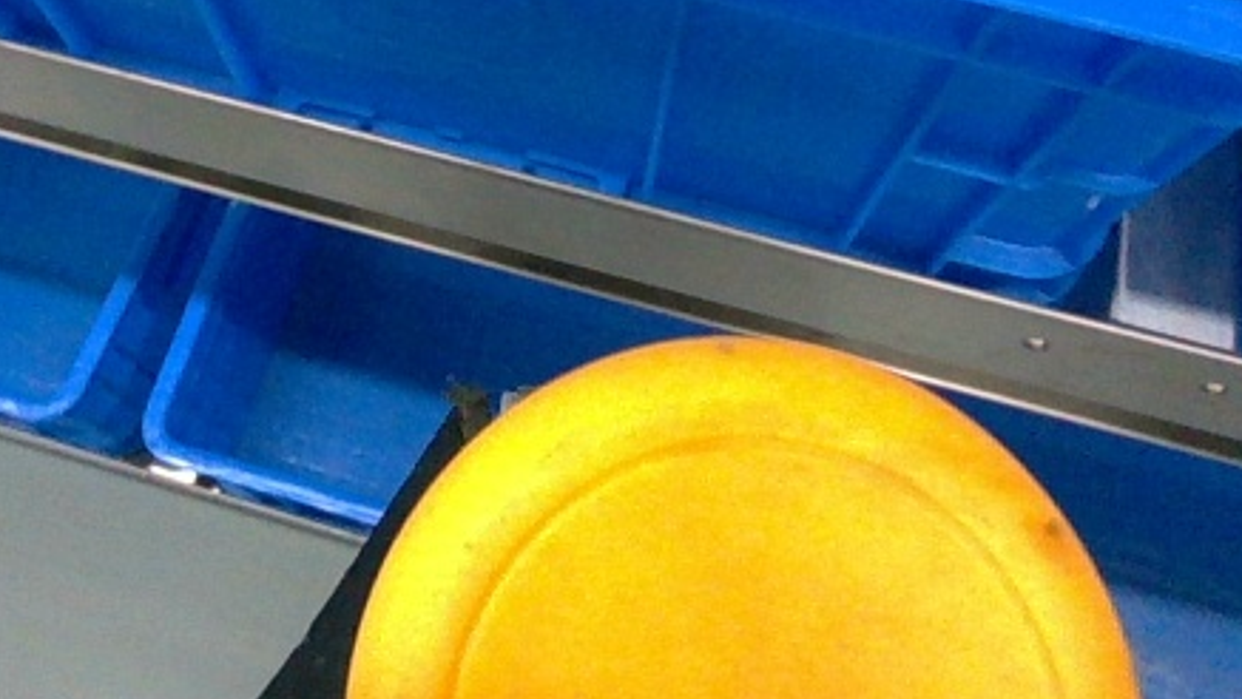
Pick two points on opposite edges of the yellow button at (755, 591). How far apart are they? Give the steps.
True size ~ 4.2 cm
Endpoints: (370, 591), (1107, 591)
Apparent size = 1107 - 370 = 737 px
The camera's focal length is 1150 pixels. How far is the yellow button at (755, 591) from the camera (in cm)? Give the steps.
Distance from the camera = focal length * true size / apparent size = 1150 * 4.2 / 737 = 6.6 cm
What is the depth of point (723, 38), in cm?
26.0
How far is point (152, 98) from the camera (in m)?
0.375
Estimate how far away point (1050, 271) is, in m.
0.331
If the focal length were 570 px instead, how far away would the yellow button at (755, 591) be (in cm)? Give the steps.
Distance from the camera = focal length * true size / apparent size = 570 * 4.2 / 737 = 3.2 cm
